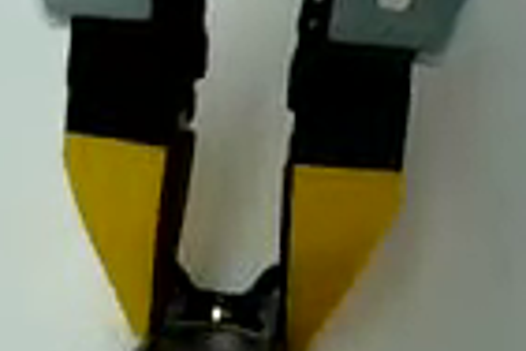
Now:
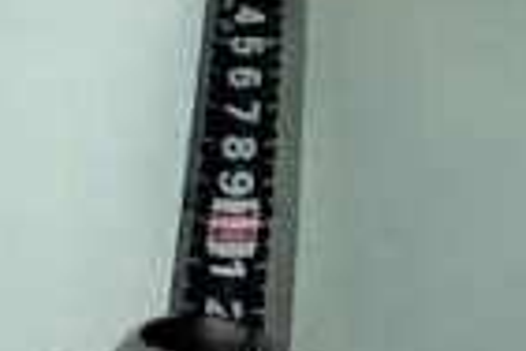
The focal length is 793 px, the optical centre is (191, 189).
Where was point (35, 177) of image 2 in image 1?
[49, 198]
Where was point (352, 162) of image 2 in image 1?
hidden
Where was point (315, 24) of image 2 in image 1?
moved
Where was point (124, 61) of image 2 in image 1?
hidden
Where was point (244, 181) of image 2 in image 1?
moved
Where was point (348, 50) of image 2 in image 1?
hidden
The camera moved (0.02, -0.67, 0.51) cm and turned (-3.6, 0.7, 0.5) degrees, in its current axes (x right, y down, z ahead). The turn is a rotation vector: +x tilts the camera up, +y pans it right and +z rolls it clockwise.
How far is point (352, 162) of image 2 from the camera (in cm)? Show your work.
Same point in image 1: hidden, so can't triangulate
Depth by eye ≈ 19.3 cm
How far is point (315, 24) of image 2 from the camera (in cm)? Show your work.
Same point in image 1: it moved, so can't triangulate
Depth by eye ≈ 21.5 cm
